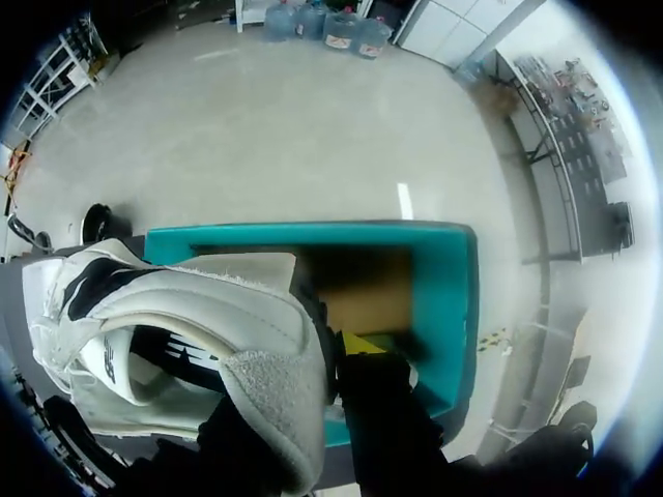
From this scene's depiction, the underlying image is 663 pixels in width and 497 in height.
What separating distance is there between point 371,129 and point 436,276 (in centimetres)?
34.0

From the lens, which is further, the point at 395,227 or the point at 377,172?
the point at 377,172

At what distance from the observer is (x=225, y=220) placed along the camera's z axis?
0.356 meters

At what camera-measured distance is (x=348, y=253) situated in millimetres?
381

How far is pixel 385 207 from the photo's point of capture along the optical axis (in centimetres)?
41.4

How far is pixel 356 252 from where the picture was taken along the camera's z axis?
0.384m

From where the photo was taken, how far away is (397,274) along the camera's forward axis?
1.297 ft

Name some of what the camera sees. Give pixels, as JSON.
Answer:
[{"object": "shoe", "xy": [156, 312]}]

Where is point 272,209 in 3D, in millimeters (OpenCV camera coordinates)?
(-91, -71, 373)

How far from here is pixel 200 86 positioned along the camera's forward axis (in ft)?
1.201

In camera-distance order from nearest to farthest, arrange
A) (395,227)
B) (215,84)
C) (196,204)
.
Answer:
(395,227)
(196,204)
(215,84)

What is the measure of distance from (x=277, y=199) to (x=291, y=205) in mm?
29

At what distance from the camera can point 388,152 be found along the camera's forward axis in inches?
16.89

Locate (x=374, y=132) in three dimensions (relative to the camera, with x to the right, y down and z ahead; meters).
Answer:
(0.111, -0.263, 0.430)

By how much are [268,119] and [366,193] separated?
0.838 feet

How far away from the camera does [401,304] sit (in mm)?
391

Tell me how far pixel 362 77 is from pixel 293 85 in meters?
0.207

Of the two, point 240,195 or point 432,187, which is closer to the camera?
point 240,195
